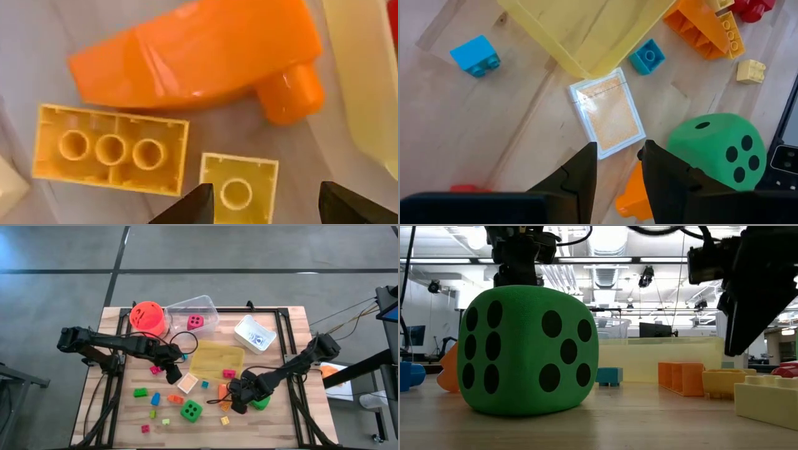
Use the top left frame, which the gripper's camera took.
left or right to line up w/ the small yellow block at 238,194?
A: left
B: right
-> A
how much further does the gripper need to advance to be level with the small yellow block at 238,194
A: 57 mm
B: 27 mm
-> B
